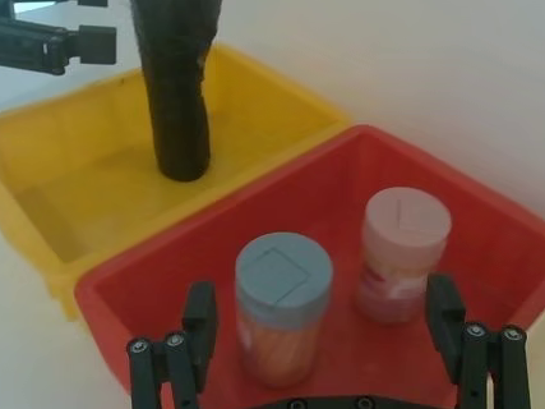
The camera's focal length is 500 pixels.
**Question:** Find the difference in distance from the camera, the point at (456, 142) versus the point at (484, 357). Answer in inches. A rough figure will do. Just the number.
**Answer:** 11

**Question:** Camera distance of the point at (152, 207), in inches? A rough figure will do. Just the number.
**Answer:** 17

**Question:** Along the viewing direction, how far away is the point at (73, 81), in inches? A rough figure will do. Just the number.
**Answer:** 22

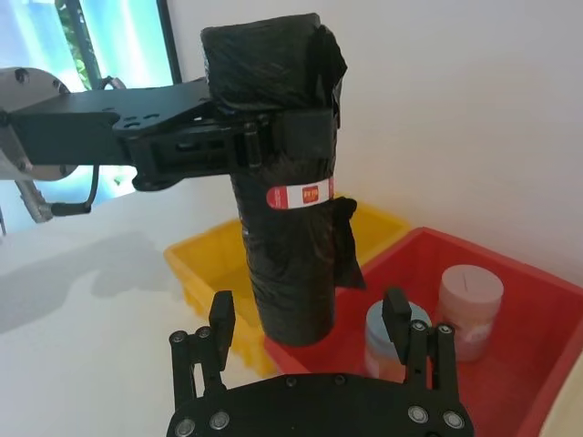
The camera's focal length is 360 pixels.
**Question:** Find the difference in distance from the camera, the point at (434, 150) versus the point at (281, 155). Answer in inches. A rough figure will do. Just the number.
**Answer:** 12

**Question:** Camera distance of the point at (552, 110), in inches? A rough figure will do. Just the number.
**Answer:** 13

**Question:** Along the viewing direction, how far away is the point at (434, 231), in inches? A rough figure will do. Just the number.
**Answer:** 17

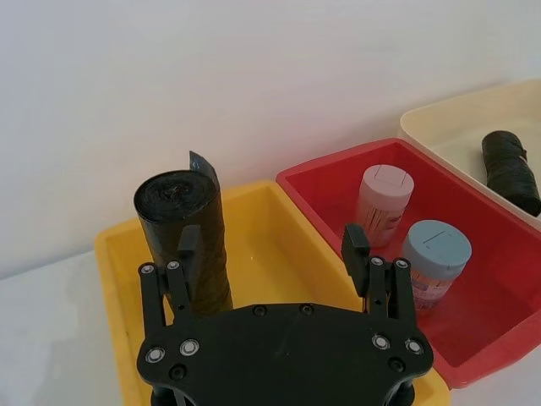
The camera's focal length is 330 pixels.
**Question:** Camera distance of the point at (33, 248), in inches? A rough figure will do. Just the number.
**Answer:** 14

**Question:** Along the viewing direction, how far away is the point at (39, 17), in inches? A rough figure will do. Just the number.
**Answer:** 9

